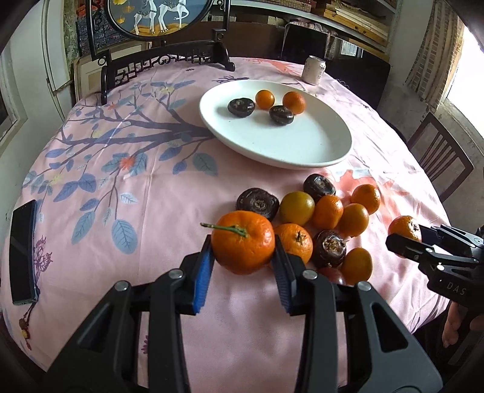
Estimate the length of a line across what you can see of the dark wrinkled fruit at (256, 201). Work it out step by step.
Physical size: about 4.1 cm
Opposite edges: (239, 196), (278, 209)
Apparent size = sqrt((278 - 239)^2 + (209 - 196)^2) = 41 px
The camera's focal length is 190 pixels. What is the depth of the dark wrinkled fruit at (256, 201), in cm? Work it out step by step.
Distance from the camera = focal length * physical size / apparent size = 190 * 4.1 / 41 = 19.0 cm
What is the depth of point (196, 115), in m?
0.290
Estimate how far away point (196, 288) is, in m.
0.070
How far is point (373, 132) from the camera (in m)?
0.344
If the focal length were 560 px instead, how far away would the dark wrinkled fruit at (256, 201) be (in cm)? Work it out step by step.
Distance from the camera = focal length * physical size / apparent size = 560 * 4.1 / 41 = 56.0 cm
